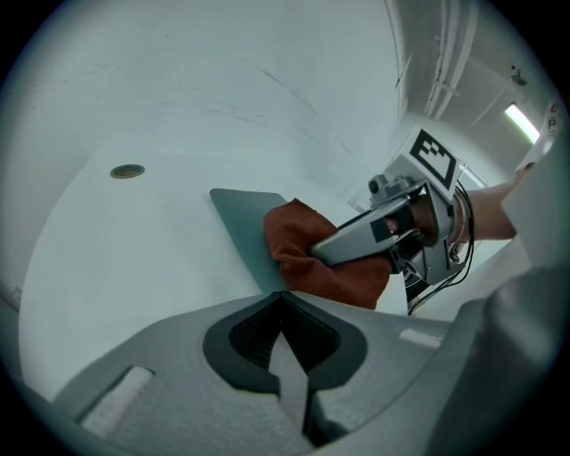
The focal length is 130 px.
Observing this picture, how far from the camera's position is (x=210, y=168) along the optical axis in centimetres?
28.6

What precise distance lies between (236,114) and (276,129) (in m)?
0.167

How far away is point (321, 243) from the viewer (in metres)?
0.123

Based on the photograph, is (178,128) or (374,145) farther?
(374,145)

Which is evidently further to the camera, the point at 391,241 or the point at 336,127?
the point at 336,127

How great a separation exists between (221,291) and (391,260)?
0.197 m

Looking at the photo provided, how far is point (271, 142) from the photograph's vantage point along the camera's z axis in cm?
45.7

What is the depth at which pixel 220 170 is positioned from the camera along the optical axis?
0.301 metres

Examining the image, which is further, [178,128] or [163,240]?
[178,128]

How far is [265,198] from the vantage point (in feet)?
0.826

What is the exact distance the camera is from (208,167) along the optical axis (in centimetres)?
28.4

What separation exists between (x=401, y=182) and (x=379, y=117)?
1535 mm

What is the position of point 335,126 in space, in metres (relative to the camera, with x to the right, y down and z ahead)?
(0.287, -0.579, 0.633)

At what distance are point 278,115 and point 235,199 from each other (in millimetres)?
405

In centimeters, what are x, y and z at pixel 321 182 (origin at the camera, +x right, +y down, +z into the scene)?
(26.6, -33.3, 94.5)

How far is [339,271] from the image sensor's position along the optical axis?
11.6cm

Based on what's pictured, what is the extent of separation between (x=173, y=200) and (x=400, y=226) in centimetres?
27.2

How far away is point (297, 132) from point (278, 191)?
14.01 inches

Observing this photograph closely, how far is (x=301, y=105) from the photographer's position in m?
0.419

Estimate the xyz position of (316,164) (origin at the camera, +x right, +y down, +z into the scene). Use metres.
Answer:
(0.191, -0.386, 0.755)

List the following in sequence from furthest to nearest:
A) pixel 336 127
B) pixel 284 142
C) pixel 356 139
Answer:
1. pixel 356 139
2. pixel 336 127
3. pixel 284 142

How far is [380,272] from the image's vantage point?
0.345ft

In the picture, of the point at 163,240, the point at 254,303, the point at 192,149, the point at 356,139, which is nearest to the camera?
the point at 254,303
